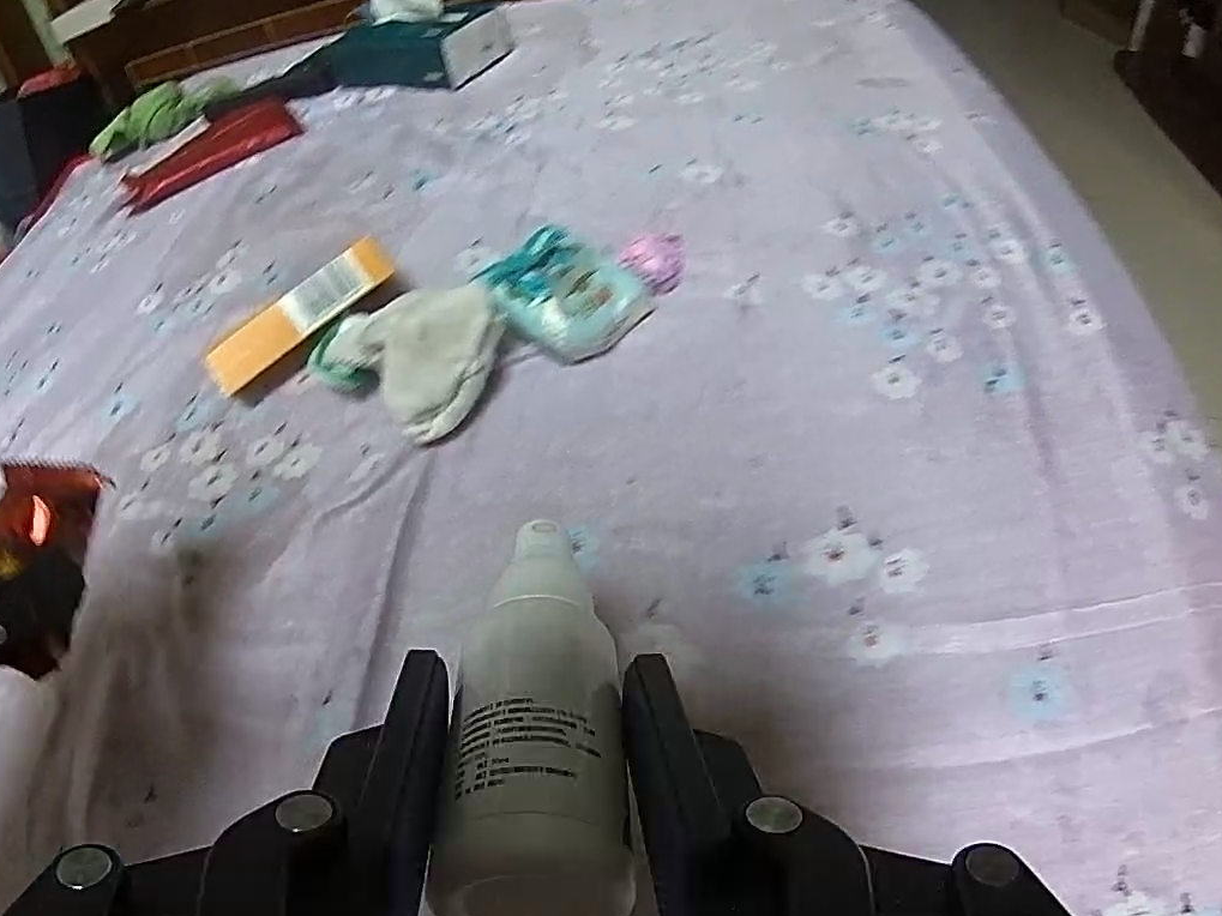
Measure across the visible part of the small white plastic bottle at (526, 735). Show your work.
True span ≈ 2.5 cm
Edge pixels: (454, 726), (621, 747)
Span in the image = sqrt((621 - 454)^2 + (747 - 726)^2) = 168 px
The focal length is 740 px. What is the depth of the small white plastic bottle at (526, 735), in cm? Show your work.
Distance = focal length * true span / span in the image = 740 * 2.5 / 168 = 11.0 cm
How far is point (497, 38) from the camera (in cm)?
56.2
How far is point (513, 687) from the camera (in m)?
0.11
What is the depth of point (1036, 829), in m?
0.16
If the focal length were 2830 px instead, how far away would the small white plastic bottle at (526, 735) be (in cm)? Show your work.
Distance = focal length * true span / span in the image = 2830 * 2.5 / 168 = 42.1 cm
